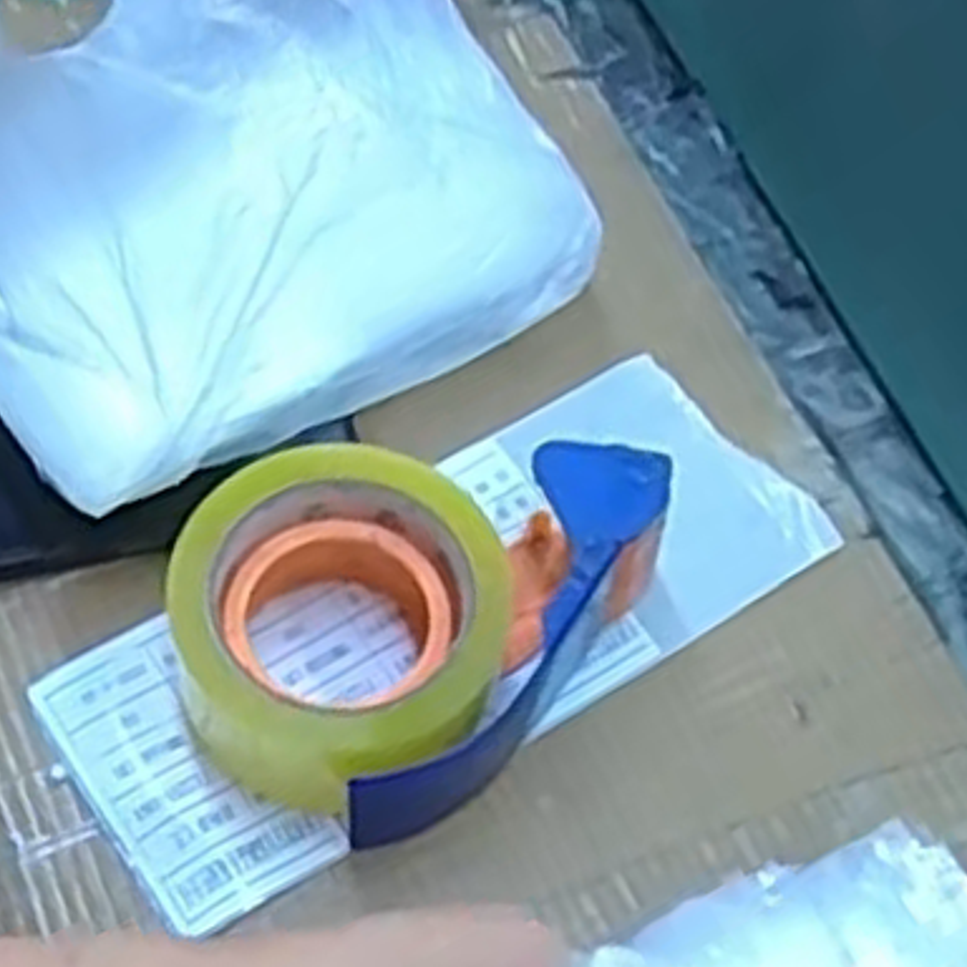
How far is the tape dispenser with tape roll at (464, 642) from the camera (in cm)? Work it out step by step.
Opposite edges: (167, 565), (653, 562)
True span ~ 15.4 cm
Span in the image = sqrt((653 - 167)**2 + (565 - 562)**2) = 486 px
Focal length ~ 1620 px
Depth = focal length * true span / span in the image = 1620 * 15.4 / 486 = 51.3 cm
